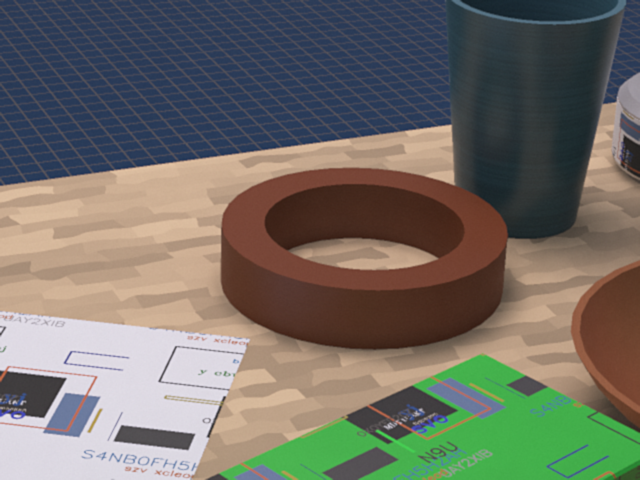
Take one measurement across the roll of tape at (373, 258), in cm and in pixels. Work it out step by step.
Physical span: about 10.6 cm
Edge pixels: (221, 252), (504, 264)
Apparent span = sqrt((504 - 221)^2 + (264 - 252)^2) = 283 px
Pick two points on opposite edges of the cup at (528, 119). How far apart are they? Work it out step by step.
Physical span: about 5.8 cm
Edge pixels: (451, 119), (598, 119)
Apparent span = 598 - 451 = 147 px
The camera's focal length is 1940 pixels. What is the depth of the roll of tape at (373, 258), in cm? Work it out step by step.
Depth = focal length * physical span / apparent span = 1940 * 10.6 / 283 = 72.7 cm
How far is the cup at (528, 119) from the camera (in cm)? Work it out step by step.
Depth = focal length * physical span / apparent span = 1940 * 5.8 / 147 = 76.5 cm
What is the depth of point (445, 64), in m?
2.994
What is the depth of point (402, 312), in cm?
69.1
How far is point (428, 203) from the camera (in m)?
0.761
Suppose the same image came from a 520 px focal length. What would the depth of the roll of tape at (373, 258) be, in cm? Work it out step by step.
Depth = focal length * physical span / apparent span = 520 * 10.6 / 283 = 19.5 cm
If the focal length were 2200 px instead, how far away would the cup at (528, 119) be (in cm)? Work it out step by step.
Depth = focal length * physical span / apparent span = 2200 * 5.8 / 147 = 86.8 cm
